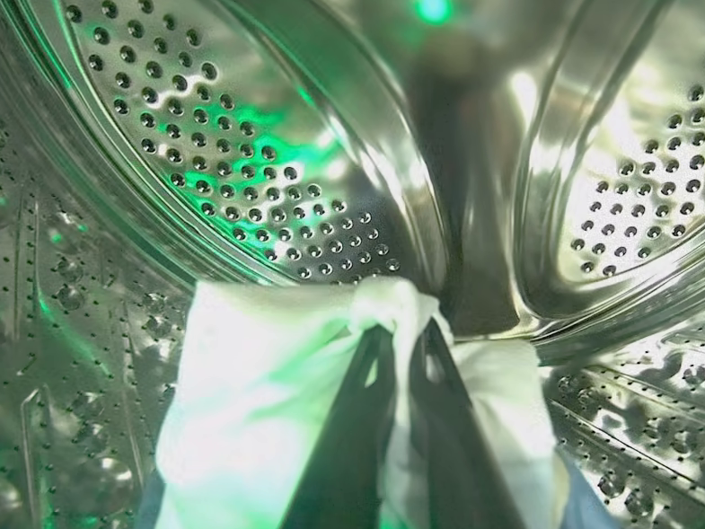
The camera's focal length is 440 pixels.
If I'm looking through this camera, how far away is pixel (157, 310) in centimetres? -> 30.7
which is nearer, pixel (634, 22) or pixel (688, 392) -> pixel (634, 22)
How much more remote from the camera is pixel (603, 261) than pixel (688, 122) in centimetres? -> 5.9
